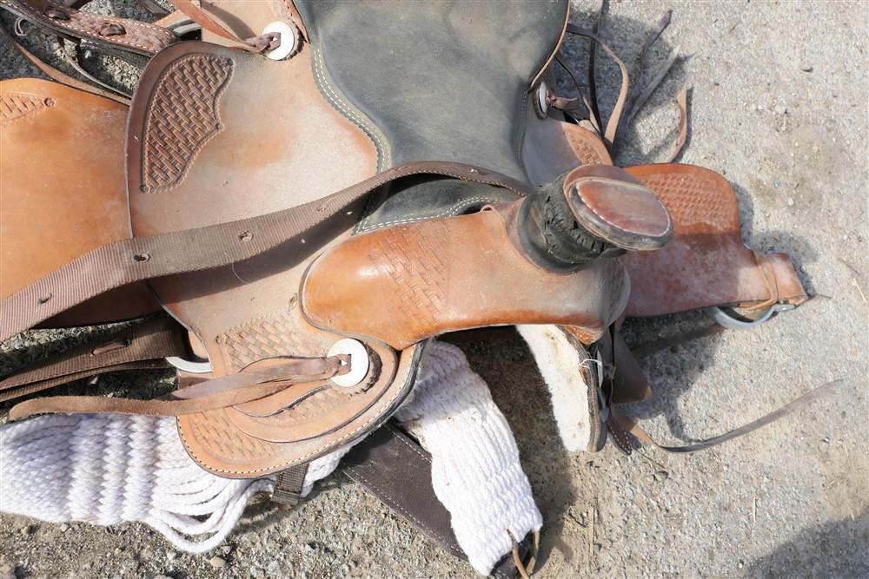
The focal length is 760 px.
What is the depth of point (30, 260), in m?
0.512
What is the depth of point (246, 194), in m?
0.524
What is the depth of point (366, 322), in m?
0.458
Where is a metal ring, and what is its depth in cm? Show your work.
Position in the image: (743, 323)
Opposite edges: (713, 319), (795, 306)
Size in pixels = √((795 − 713)² + (319 − 306)²) = 83 px
Physical size ≈ 8.5 cm
Distance from the camera = focal length × physical size / size in pixels = 760 × 8.5 / 83 = 77.8 cm
